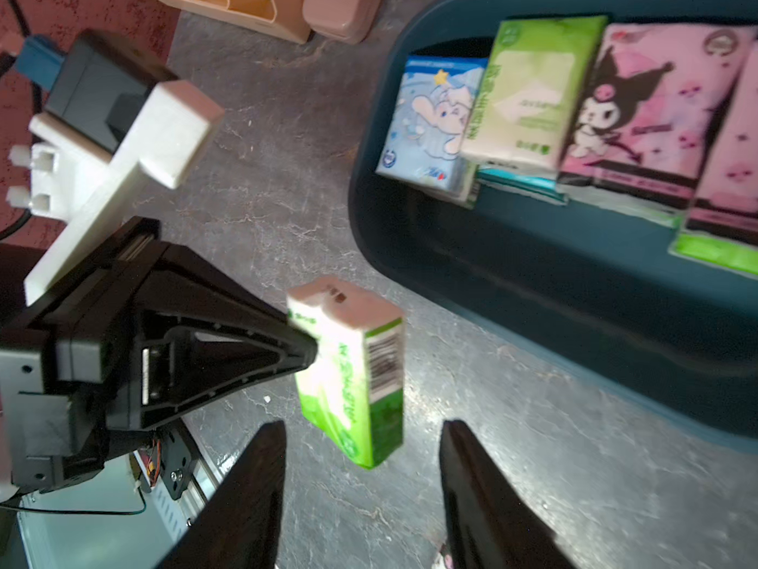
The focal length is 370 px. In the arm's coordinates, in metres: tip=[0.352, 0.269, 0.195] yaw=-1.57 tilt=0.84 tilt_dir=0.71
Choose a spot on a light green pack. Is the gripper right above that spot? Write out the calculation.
Light green pack: pixel (351, 386)
Where the gripper would land: (521, 352)
Error right in the image ~ -0.039 m
Error up in the image ~ 0.000 m
Image right, in the arm's axes = (cos(yaw), sin(yaw)) = (cos(-1.57), sin(-1.57)) = (0.001, -1.000)
Image up, in the arm's axes = (-sin(yaw), cos(yaw)) = (1.000, 0.001)
Move = error right * image right + error up * image up = -0.039 * (0.001, -1.000) + 0.000 * (1.000, 0.001) = (0.000, 0.039) m
Goal = tip + move = (0.352, 0.269) + (0.000, 0.039) = (0.352, 0.308) m
Length of the move = sqrt(0.000**2 + 0.039**2) = 0.039 m
Lined up (within 0.02 m)? 0.039 >= 0.02, so no
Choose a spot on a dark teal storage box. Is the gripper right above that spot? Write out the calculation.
Dark teal storage box: pixel (757, 363)
Where the gripper would land: (521, 352)
Error right in the image ~ 0.106 m
Error up in the image ~ 0.006 m (measured in the arm's xy plane; from this camera angle, the point appears below the landing spot)
Image right, in the arm's axes = (cos(yaw), sin(yaw)) = (cos(-1.57), sin(-1.57)) = (0.001, -1.000)
Image up, in the arm's axes = (-sin(yaw), cos(yaw)) = (1.000, 0.001)
Move = error right * image right + error up * image up = 0.106 * (0.001, -1.000) + 0.006 * (1.000, 0.001) = (0.006, -0.106) m
Goal = tip + move = (0.352, 0.269) + (0.006, -0.106) = (0.358, 0.163) m
Length of the move = sqrt(0.006**2 + (-0.106)**2) = 0.106 m
Lined up (within 0.02 m)? 0.106 >= 0.02, so no
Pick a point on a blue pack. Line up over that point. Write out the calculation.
Blue pack: pixel (420, 159)
Where the gripper would land: (521, 352)
Error right in the image ~ -0.038 m
Error up in the image ~ 0.111 m
Image right, in the arm's axes = (cos(yaw), sin(yaw)) = (cos(-1.57), sin(-1.57)) = (0.001, -1.000)
Image up, in the arm's axes = (-sin(yaw), cos(yaw)) = (1.000, 0.001)
Move = error right * image right + error up * image up = -0.038 * (0.001, -1.000) + 0.111 * (1.000, 0.001) = (0.111, 0.038) m
Goal = tip + move = (0.352, 0.269) + (0.111, 0.038) = (0.463, 0.307) m
Length of the move = sqrt(0.111**2 + 0.038**2) = 0.117 m
Lined up before the move (within 0.02 m)? 0.117 >= 0.02, so no
